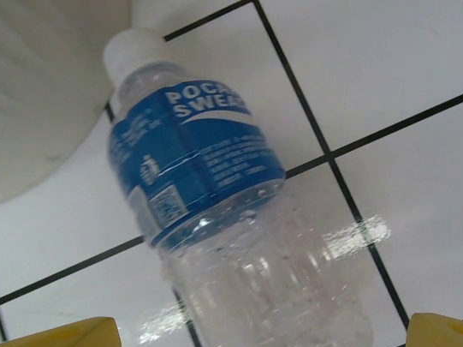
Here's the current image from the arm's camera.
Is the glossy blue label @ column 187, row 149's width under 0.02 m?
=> No
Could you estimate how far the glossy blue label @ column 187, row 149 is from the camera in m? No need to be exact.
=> 0.11
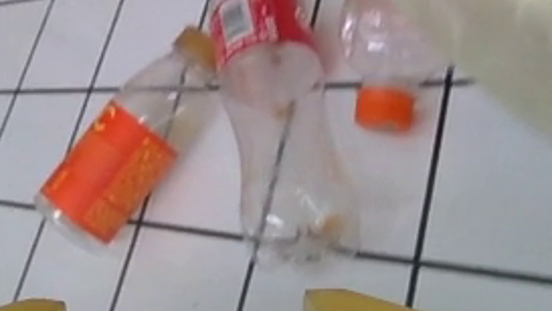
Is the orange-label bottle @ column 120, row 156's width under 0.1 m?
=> Yes
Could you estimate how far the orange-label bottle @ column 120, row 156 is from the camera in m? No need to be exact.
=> 0.50
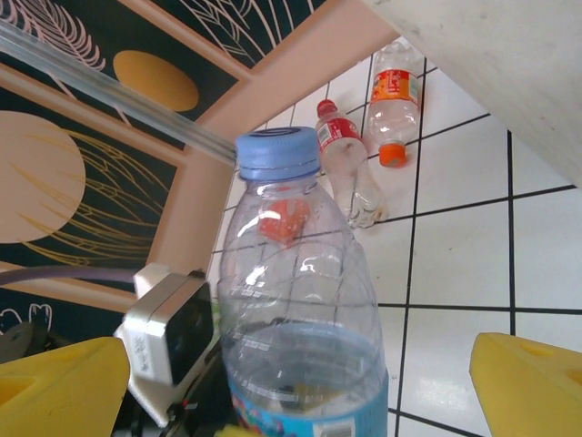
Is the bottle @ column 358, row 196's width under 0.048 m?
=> No
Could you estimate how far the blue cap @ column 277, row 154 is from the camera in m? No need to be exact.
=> 0.13
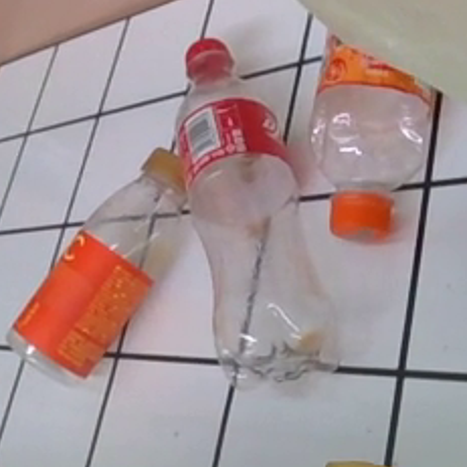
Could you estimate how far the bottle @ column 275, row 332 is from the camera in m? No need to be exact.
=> 0.41
